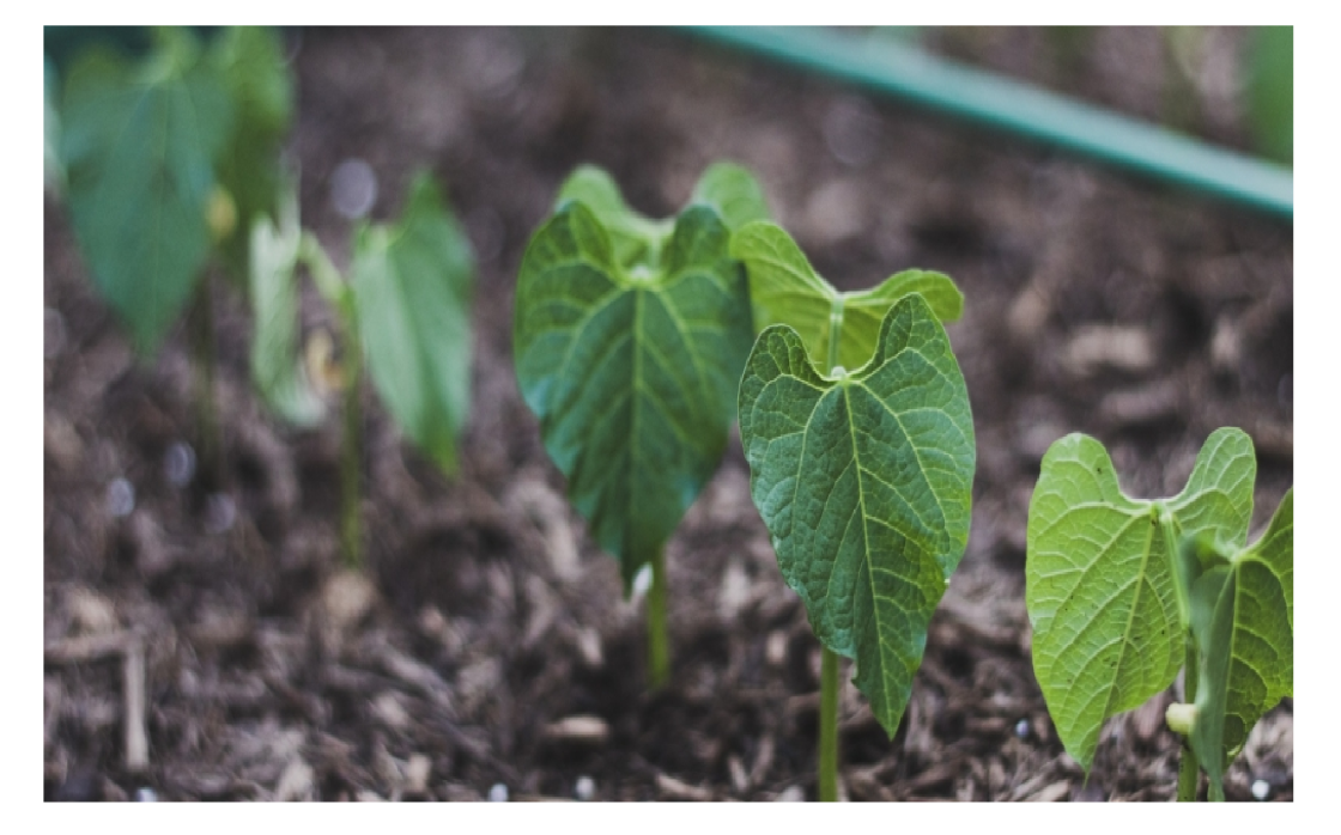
Where along the depth axis is the pair of leaves at x=865, y=488, counting from the camera?
13.3 inches
How far from the camera would you say the spot at x=792, y=707 is?
16.1 inches
Of the spot at x=584, y=672 and the spot at x=1211, y=524, which one is farther from the camera?
the spot at x=584, y=672
Using depth, how far is the pair of leaves at x=865, y=488 from the spot at x=792, y=707?
3.4 inches
Please determine how far apart the spot at x=584, y=672 and the spot at x=739, y=201 are.
4.6 inches
